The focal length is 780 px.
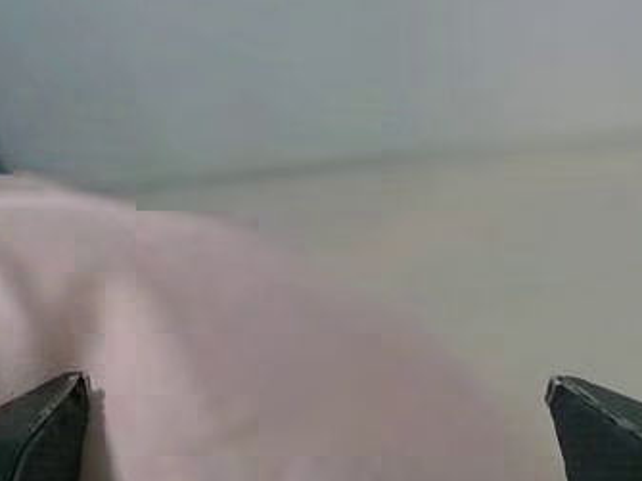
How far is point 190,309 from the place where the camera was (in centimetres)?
11.7

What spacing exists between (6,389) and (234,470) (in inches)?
1.28

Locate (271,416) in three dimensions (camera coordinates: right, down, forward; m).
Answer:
(-0.007, 0.026, 0.113)

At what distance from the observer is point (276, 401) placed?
116 mm

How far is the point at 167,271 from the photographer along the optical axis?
4.77 inches

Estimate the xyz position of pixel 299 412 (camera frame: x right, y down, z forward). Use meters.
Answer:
(-0.003, 0.026, 0.117)

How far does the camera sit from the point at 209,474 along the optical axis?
100mm

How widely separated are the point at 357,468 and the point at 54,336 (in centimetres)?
4.9

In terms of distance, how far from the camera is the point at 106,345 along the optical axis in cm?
10.9

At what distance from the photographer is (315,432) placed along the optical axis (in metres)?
0.117

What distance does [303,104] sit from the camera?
0.924 meters

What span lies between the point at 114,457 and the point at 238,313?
34 mm

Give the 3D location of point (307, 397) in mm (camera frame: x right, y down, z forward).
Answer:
(-2, 25, 121)

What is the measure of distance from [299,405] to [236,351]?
1.3 centimetres

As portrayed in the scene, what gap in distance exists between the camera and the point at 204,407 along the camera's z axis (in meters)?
0.106

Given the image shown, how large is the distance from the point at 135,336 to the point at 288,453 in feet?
0.092

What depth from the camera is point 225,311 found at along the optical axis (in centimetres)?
12.2
